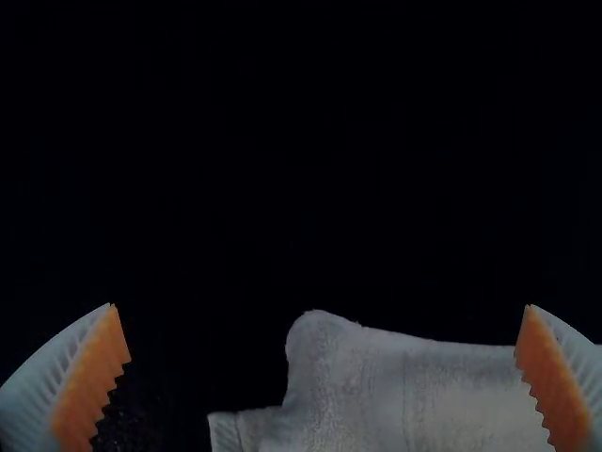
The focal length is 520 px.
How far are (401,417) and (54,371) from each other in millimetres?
205

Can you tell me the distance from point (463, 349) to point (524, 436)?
6.7 centimetres

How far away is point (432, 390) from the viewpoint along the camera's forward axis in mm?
269

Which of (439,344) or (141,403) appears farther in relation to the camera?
(439,344)

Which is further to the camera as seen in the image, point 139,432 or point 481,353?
point 481,353

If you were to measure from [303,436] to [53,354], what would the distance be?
0.552ft

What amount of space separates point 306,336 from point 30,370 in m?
0.185

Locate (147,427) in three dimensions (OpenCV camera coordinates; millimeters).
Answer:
(-98, 103, 247)

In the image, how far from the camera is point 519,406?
0.889ft

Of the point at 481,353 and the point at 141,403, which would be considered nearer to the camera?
the point at 141,403

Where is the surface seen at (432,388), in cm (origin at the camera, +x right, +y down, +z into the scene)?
(5.7, 8.4, 26.9)

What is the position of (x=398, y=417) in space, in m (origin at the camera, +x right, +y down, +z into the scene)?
(0.037, 0.097, 0.260)

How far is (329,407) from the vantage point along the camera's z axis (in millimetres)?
257

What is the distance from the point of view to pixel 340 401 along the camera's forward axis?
0.849 ft

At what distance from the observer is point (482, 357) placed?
0.276 m

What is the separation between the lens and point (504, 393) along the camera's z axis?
27.3 cm

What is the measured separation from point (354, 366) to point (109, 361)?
17.1cm

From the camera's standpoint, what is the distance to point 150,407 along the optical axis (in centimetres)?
25.0

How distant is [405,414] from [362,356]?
0.133 ft

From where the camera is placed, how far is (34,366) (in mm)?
93

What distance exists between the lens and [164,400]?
0.827 ft
